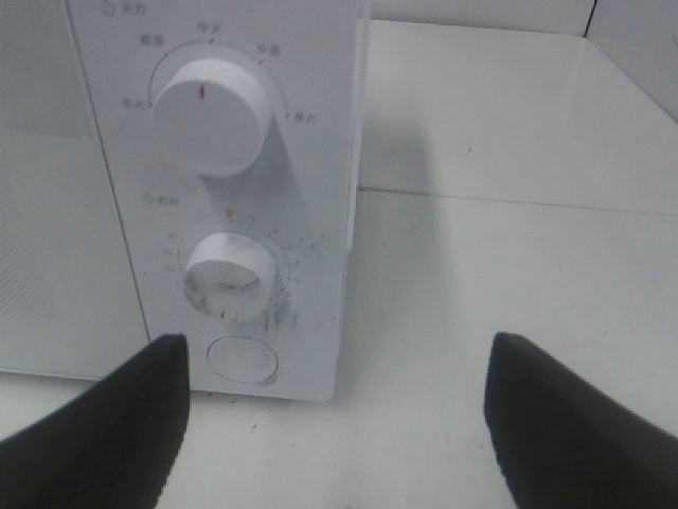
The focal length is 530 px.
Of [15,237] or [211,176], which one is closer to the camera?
[211,176]

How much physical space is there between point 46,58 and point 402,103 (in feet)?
1.739

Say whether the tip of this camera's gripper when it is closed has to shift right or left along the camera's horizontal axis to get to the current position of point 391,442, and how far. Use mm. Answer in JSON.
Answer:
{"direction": "right", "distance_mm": 28}

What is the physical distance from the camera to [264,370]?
0.886 feet

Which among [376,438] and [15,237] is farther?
[376,438]

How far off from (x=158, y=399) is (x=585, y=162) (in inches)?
22.14

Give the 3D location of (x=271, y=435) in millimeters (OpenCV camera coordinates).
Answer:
(-36, 107, 283)

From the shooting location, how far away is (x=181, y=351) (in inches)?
4.44

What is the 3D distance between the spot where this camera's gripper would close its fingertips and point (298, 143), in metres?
0.098

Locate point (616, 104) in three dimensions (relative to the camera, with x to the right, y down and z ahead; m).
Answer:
(0.370, -0.172, 0.713)

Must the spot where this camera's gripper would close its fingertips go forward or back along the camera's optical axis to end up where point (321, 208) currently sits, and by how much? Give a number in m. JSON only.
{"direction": "forward", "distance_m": 0.089}

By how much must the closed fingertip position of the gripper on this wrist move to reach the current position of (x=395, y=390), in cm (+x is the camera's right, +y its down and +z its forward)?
(3.3, 6.1, 19.2)

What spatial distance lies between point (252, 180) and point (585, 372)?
9.91 inches

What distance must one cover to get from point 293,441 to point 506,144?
430 mm

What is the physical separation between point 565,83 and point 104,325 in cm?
72.0

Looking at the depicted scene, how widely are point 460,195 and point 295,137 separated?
331mm

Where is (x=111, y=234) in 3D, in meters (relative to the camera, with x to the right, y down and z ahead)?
(-0.096, 0.000, 0.225)

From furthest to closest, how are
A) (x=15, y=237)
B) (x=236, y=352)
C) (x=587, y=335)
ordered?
(x=587, y=335)
(x=236, y=352)
(x=15, y=237)

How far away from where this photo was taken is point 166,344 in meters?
0.108

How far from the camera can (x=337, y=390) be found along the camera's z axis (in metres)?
0.310

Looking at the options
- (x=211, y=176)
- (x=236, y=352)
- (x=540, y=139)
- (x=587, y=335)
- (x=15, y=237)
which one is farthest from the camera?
(x=540, y=139)

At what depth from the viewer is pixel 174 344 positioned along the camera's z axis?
0.354ft

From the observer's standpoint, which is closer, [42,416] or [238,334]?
[238,334]

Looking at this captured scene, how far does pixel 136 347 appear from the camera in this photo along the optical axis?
26.7 cm

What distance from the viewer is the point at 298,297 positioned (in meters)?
0.238

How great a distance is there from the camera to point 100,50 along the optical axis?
7.06 inches

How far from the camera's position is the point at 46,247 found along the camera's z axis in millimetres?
233
